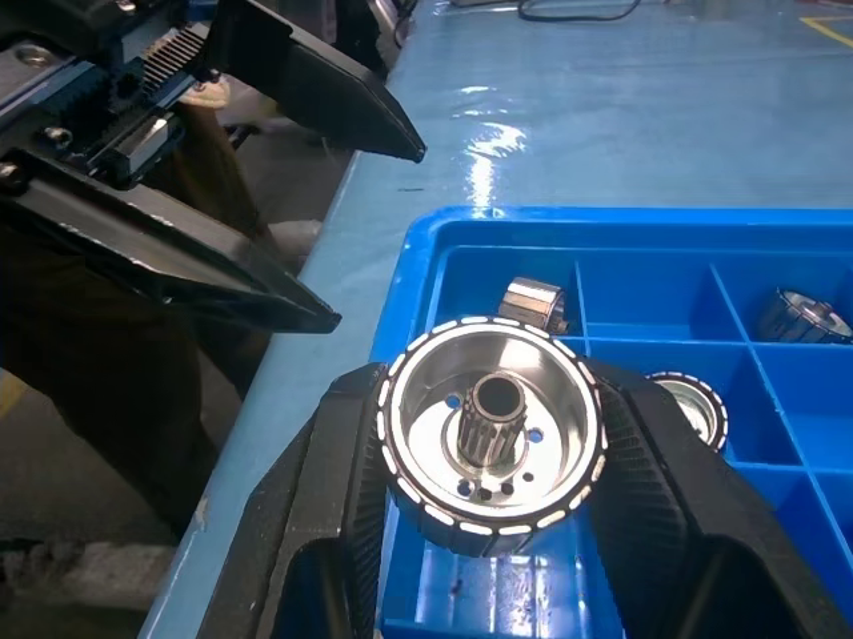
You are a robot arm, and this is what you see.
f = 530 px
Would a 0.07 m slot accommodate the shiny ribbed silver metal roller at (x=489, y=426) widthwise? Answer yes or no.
Yes.
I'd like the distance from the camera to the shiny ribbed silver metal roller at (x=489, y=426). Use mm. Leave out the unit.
76
